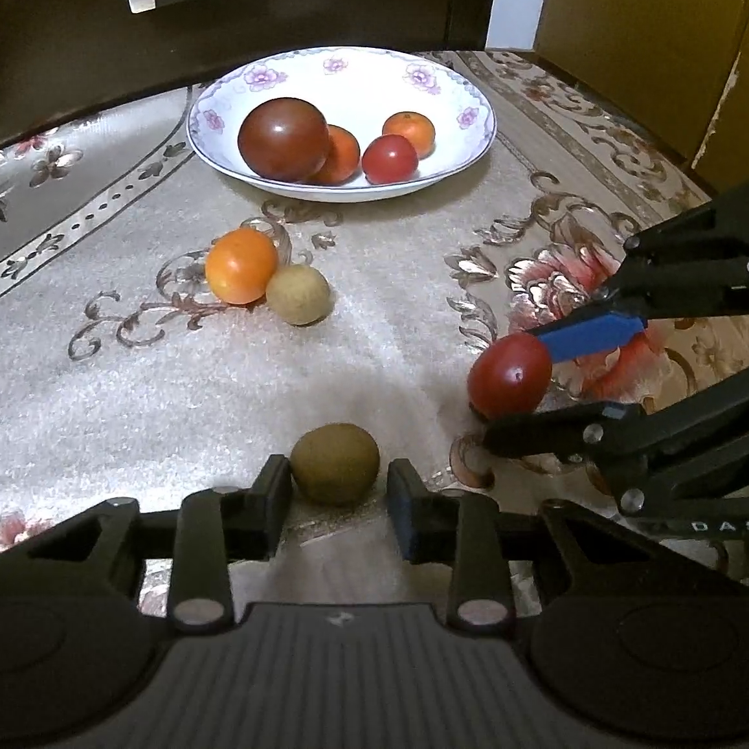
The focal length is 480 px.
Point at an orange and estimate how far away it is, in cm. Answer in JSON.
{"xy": [243, 259], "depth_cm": 19.3}
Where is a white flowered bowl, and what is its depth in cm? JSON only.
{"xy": [358, 87], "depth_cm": 30.2}
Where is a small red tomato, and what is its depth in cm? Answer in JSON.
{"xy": [509, 379], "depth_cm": 16.1}
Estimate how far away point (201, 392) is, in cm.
18.5
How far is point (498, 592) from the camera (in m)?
0.064
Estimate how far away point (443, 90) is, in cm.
28.1
